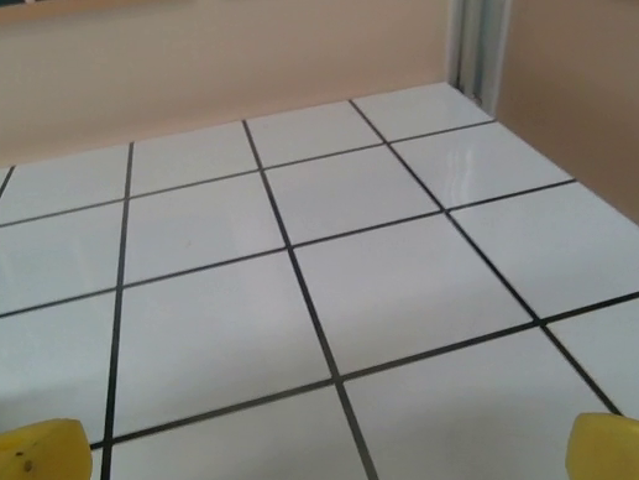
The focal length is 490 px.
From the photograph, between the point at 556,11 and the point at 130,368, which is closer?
the point at 130,368

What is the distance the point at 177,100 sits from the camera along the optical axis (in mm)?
454

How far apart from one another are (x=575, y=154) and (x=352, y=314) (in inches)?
10.20

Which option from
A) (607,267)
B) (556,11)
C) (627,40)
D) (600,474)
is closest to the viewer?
(600,474)

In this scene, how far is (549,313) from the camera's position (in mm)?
233

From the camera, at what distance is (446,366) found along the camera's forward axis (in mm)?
214

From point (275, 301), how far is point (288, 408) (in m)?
0.066

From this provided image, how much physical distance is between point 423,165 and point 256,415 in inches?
8.78

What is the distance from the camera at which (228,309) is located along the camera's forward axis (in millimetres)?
254

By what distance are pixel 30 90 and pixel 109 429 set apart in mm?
339

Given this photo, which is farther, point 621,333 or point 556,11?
point 556,11

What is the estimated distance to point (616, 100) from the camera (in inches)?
13.46

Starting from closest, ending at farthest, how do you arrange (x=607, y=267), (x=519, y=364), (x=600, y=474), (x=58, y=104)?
(x=600, y=474)
(x=519, y=364)
(x=607, y=267)
(x=58, y=104)

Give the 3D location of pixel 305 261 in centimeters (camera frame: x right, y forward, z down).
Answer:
(-0.8, 28.0, 1.3)

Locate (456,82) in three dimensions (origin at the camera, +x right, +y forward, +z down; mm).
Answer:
(140, 505, -160)

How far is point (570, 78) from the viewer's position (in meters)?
0.385

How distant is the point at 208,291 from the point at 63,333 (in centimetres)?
7.7

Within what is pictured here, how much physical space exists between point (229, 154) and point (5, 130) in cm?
20.9

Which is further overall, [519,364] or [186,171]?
[186,171]

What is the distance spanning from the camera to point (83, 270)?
11.49 inches

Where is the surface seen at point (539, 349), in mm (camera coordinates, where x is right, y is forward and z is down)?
(99, 216, 49)

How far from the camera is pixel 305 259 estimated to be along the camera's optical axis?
0.925ft

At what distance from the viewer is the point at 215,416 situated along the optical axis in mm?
205
